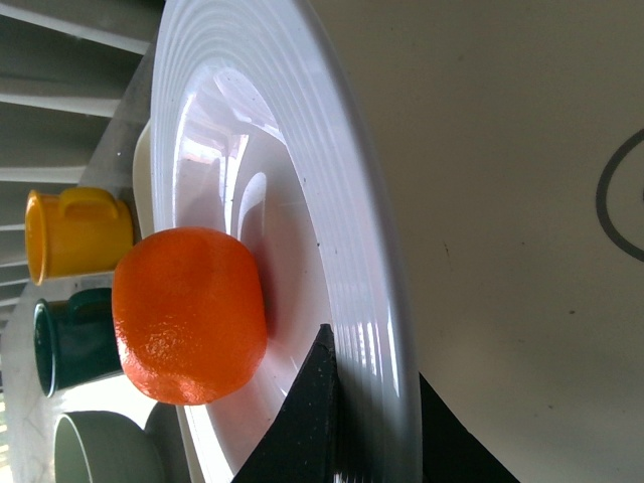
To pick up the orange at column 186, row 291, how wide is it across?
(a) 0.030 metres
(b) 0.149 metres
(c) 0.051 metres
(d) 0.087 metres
(c) 0.051 metres
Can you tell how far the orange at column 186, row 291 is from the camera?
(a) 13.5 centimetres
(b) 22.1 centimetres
(a) 13.5 centimetres
